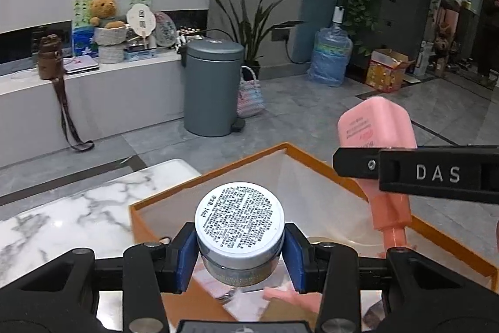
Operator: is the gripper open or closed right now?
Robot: closed around a small jar
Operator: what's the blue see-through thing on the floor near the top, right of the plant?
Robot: a big water bottle
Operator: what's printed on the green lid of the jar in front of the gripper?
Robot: the lid is actually white, and it's covered in small dark print.
Operator: Verify: width of the grey pedal bin near (214, 88) > 47 cm? Answer in JSON.
Robot: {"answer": false}
Operator: From the camera's point of view, is the white marble table near (22, 238) or the grey pedal bin near (214, 88) farther away? Answer in JSON.
Robot: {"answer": "grey pedal bin"}
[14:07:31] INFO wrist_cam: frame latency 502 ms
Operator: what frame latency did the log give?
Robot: 502 ms
